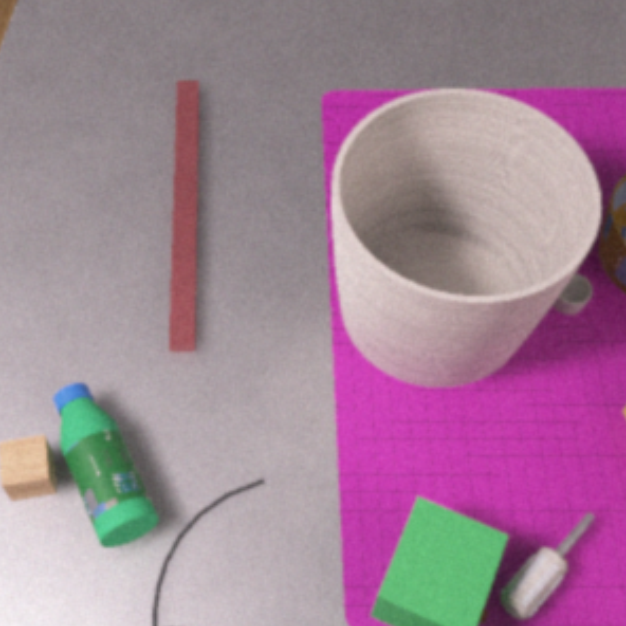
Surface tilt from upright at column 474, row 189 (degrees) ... 7
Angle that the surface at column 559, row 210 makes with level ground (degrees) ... 85
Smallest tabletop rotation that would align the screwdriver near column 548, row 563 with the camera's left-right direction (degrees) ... 47
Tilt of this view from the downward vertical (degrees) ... 30
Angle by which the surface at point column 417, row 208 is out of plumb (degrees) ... 7
